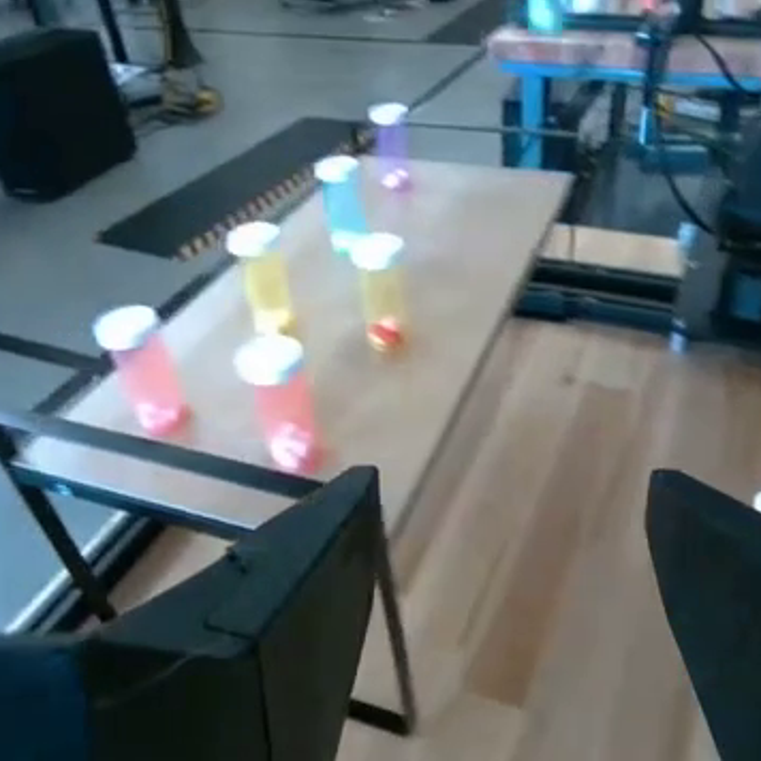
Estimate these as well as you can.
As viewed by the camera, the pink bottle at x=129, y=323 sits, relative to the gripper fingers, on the left.
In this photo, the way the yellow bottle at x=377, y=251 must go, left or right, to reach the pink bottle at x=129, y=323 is left.
